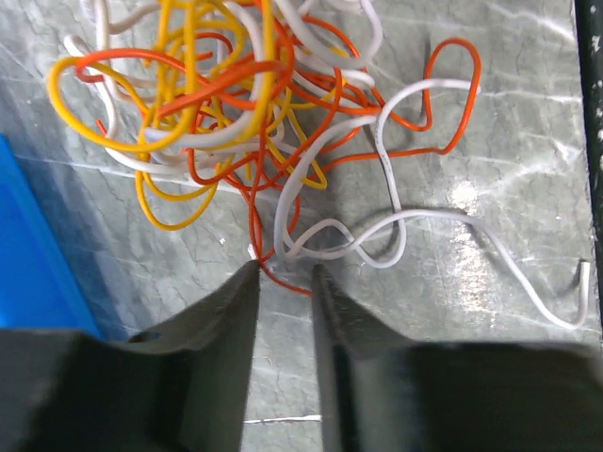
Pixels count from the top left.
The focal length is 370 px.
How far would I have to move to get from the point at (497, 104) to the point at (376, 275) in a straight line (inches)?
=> 3.2 inches
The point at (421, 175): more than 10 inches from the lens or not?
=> no
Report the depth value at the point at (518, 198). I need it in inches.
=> 5.5 inches
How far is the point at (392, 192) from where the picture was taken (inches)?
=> 5.8 inches
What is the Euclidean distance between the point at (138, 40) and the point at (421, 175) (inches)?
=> 5.1 inches
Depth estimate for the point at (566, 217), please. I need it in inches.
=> 5.5 inches
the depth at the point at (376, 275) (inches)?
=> 6.1 inches
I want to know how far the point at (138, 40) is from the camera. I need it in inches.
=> 6.0 inches
